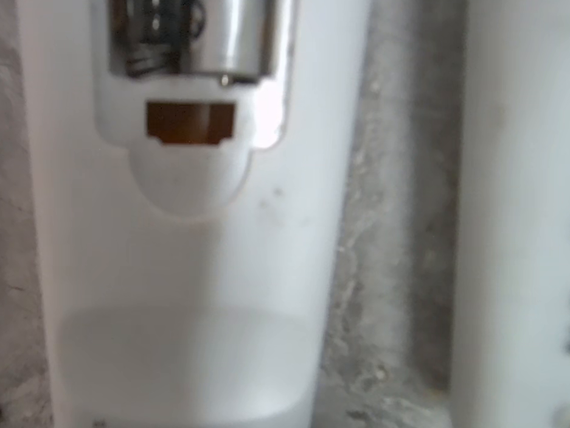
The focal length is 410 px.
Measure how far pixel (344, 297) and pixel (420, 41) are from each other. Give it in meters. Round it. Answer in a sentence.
The segment joining pixel (344, 297) and pixel (420, 41) has a length of 0.04 m.
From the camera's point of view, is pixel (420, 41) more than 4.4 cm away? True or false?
True.
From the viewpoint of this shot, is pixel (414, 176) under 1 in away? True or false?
False.
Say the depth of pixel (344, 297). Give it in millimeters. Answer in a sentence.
Relative to the camera, pixel (344, 297) sits at a depth of 86 mm.
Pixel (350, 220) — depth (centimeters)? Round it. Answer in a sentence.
In this image, the depth of pixel (350, 220) is roughly 8 cm.
